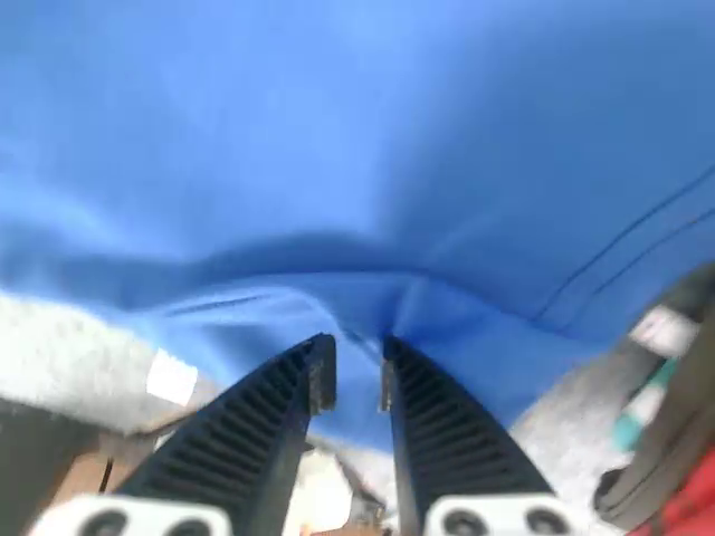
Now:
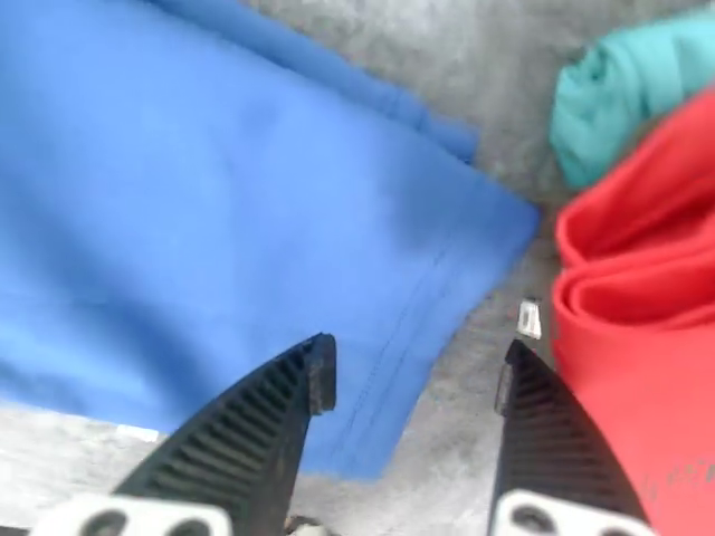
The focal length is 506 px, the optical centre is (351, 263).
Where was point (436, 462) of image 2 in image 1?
hidden
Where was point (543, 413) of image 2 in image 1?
on the gripper
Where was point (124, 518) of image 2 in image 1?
on the gripper
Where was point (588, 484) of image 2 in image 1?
on the gripper
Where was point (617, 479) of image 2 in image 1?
on the gripper
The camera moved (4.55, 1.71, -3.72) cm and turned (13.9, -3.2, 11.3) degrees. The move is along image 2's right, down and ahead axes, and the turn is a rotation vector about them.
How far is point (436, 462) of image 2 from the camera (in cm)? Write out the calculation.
Match in image 1: hidden, so can't triangulate
Depth ≈ 23.7 cm
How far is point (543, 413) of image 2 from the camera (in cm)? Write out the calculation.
Match in image 1: it moves with the camera, so can't triangulate
Depth ≈ 10.0 cm
